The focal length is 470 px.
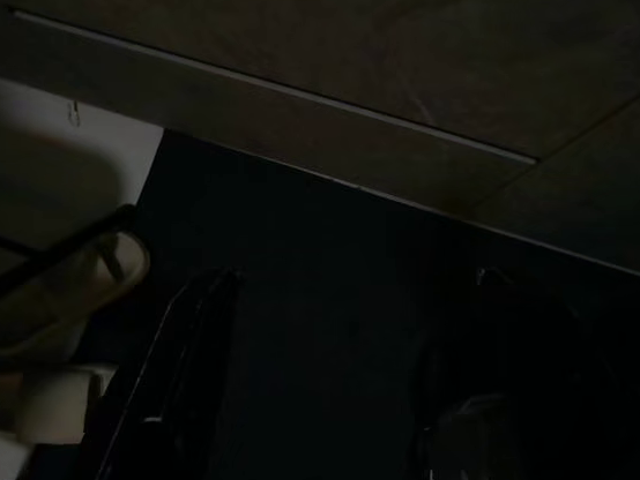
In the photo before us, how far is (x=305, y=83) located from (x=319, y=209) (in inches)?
11.94

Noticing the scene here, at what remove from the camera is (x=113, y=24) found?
0.445 meters

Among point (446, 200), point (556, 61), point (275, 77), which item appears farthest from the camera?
point (446, 200)

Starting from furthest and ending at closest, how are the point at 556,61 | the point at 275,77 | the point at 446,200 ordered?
the point at 446,200 > the point at 275,77 > the point at 556,61

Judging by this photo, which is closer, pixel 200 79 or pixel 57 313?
pixel 200 79

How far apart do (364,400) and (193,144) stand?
45.9 cm

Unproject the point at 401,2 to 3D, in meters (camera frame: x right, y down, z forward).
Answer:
(0.050, -0.147, 0.286)

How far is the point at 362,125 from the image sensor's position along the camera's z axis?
1.566 ft

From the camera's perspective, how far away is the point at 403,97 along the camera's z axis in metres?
0.396

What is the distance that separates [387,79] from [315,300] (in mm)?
391

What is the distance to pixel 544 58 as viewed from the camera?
0.301 meters

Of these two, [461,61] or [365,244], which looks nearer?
[461,61]

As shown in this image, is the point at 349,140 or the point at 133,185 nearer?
the point at 349,140

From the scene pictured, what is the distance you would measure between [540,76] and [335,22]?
0.481 ft

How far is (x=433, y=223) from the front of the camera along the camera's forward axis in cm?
70.3

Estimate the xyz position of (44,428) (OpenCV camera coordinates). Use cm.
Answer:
(-36.0, 24.6, 62.1)

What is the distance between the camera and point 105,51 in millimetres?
509

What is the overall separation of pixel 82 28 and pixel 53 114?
338 mm

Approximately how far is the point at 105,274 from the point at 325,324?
1.044ft

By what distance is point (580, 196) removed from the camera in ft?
1.623

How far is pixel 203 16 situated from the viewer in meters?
0.380

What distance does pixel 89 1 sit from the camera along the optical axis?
0.421 m

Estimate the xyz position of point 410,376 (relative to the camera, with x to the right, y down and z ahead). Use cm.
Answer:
(12.9, 19.5, 67.6)
